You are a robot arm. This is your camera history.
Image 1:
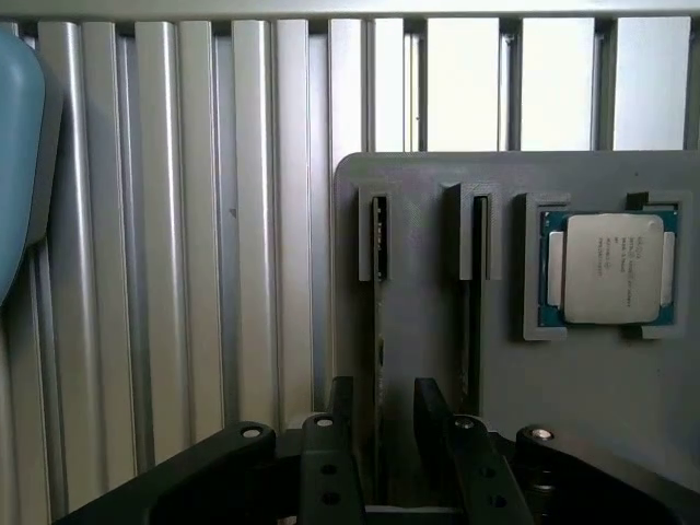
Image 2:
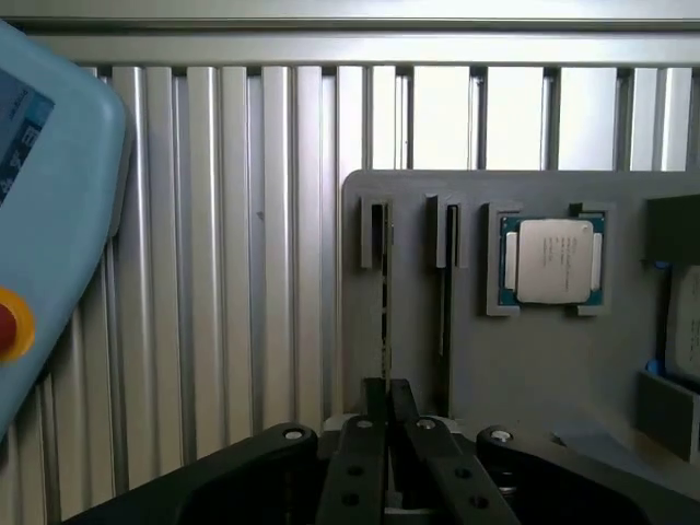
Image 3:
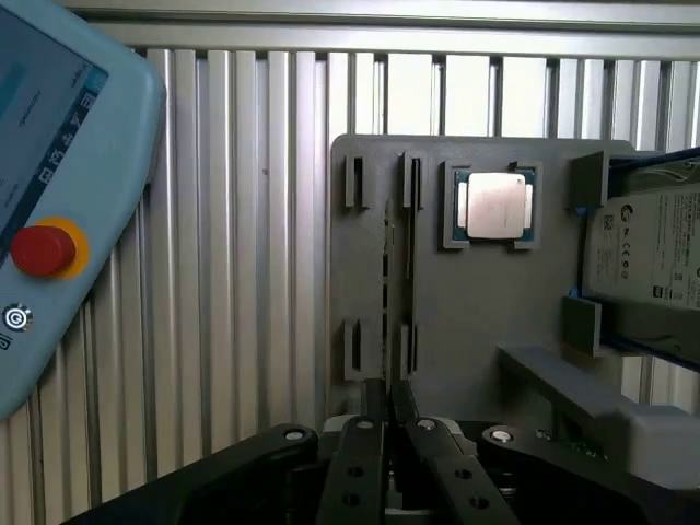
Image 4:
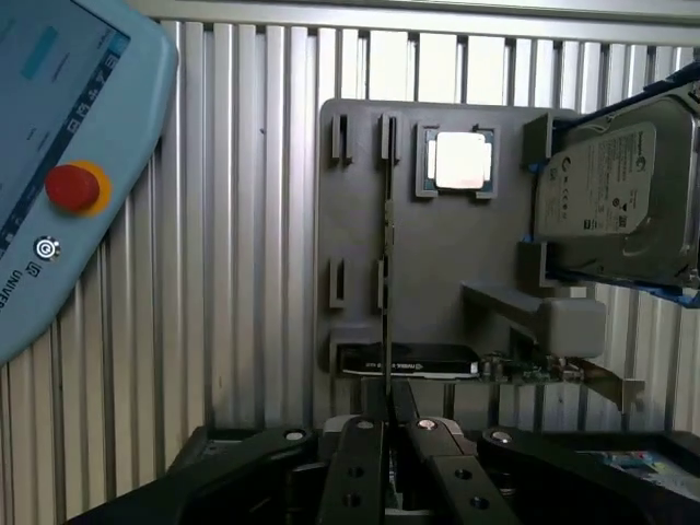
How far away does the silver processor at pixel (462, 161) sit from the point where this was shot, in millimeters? 326 mm.
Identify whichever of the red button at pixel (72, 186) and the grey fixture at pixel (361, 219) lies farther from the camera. The grey fixture.
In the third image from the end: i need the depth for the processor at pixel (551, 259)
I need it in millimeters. 214 mm.
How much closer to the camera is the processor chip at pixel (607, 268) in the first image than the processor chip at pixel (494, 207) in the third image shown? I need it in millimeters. 114 mm.
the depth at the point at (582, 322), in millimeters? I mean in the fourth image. 212 mm.
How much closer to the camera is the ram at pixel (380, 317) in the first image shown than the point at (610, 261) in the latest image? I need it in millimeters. 87 mm.
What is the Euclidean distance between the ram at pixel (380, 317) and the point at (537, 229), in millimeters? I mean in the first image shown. 70 mm.
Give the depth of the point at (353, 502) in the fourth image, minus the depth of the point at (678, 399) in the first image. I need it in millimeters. -104 mm.
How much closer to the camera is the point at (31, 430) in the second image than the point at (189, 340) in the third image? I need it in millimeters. 56 mm.
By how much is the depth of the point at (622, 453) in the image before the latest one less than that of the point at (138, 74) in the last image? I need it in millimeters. 126 mm.
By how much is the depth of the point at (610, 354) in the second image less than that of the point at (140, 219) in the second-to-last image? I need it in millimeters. 64 mm.
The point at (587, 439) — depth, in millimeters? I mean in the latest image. 353 mm.
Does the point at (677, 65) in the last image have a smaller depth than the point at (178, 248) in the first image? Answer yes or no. No.
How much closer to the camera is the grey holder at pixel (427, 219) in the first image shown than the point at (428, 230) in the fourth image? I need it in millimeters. 166 mm.
